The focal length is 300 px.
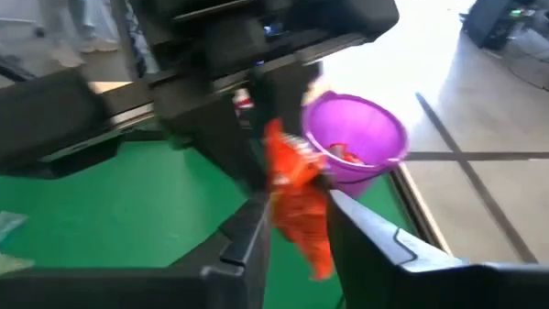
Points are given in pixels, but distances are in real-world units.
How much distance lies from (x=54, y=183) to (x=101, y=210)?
10.0 cm

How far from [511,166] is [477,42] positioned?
6.045ft

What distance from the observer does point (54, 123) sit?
10.3cm

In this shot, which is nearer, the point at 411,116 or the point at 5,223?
the point at 5,223

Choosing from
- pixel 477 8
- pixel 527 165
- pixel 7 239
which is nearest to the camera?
pixel 7 239

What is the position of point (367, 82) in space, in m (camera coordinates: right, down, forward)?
(0.739, -0.564, 2.351)

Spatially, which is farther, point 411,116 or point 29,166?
point 411,116

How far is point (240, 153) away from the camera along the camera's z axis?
0.134 meters

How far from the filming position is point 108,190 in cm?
49.0

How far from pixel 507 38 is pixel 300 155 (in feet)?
13.026

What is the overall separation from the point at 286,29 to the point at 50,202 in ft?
1.607

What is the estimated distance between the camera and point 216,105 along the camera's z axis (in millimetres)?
123

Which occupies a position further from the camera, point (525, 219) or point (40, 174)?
point (525, 219)

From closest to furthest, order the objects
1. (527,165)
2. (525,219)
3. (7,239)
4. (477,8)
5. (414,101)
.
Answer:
(7,239) < (525,219) < (527,165) < (414,101) < (477,8)

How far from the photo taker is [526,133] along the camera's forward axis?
2.129 metres

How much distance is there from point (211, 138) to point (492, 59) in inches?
143.84

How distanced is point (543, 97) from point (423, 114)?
1283 mm

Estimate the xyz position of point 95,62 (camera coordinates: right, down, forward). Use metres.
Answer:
(-1.181, -0.606, 1.974)

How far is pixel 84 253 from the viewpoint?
0.419 meters

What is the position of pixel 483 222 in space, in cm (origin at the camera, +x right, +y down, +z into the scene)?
(110.0, 35.7, 154.2)

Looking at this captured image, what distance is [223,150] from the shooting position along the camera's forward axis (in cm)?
13.1

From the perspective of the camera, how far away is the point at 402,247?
65mm

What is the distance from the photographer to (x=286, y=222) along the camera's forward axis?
0.119 meters
